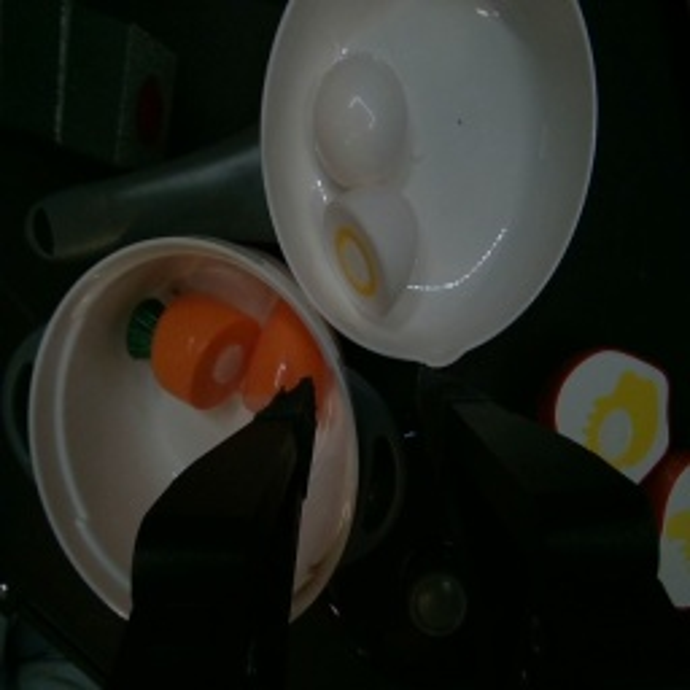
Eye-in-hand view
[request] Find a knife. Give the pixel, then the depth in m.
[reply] I don't see a knife.
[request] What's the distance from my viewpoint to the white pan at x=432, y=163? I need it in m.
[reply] Around 0.174 metres.
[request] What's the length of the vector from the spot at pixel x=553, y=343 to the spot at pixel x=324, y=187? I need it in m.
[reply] About 0.113 metres.
